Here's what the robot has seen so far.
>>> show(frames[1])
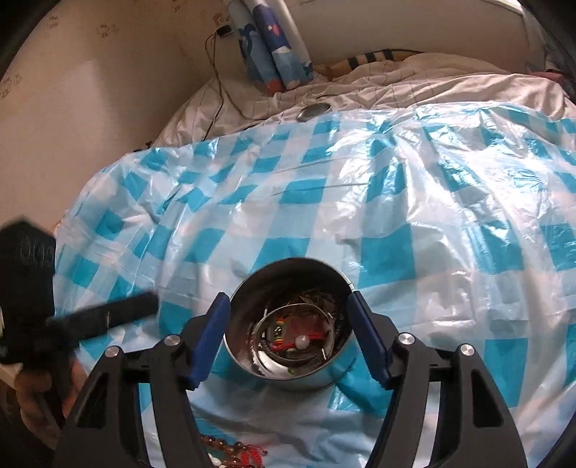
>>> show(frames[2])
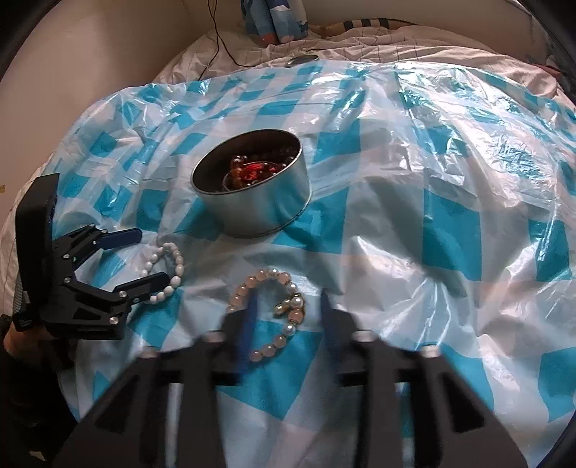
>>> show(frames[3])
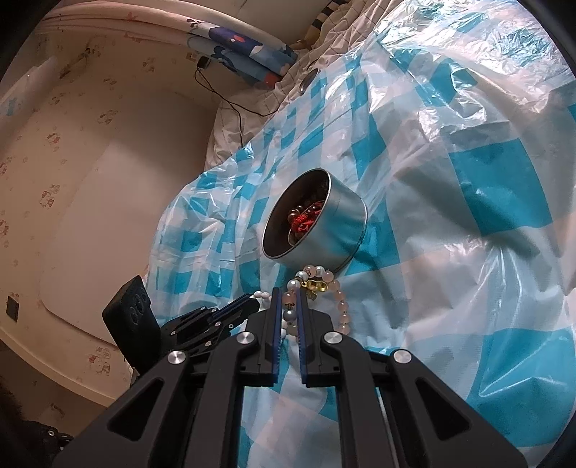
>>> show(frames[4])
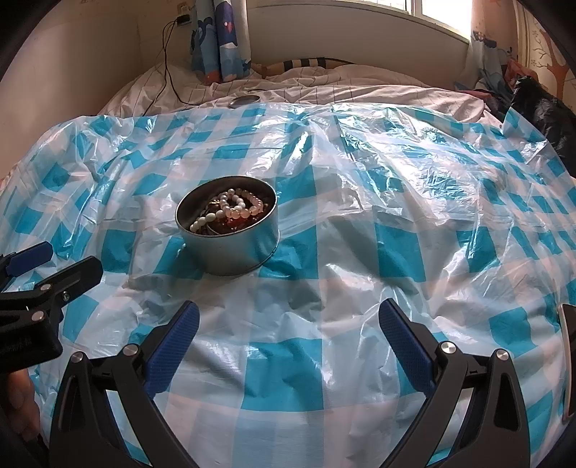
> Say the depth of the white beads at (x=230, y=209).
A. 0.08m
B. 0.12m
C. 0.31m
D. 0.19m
D
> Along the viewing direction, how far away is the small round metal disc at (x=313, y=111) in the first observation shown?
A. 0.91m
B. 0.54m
B
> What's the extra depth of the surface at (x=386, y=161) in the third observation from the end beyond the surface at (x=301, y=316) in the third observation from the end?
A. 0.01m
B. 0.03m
B
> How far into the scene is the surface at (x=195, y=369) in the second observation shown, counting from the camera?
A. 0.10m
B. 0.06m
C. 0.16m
B
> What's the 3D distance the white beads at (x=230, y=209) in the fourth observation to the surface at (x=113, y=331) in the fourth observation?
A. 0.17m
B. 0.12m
A
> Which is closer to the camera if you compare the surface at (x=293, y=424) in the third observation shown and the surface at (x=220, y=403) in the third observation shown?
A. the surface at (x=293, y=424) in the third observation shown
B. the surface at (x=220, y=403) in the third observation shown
B
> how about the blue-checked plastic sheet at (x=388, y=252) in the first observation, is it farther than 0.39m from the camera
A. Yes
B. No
B
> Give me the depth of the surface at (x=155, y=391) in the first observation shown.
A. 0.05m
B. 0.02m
A
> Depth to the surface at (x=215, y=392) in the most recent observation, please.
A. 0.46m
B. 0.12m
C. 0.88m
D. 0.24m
B
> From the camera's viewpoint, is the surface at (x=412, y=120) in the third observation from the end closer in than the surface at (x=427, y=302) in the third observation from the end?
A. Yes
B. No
B
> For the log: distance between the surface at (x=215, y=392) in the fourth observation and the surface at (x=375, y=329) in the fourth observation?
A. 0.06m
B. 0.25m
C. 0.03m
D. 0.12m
D
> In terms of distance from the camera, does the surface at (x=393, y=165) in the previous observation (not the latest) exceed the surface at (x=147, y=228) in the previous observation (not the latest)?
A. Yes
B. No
B
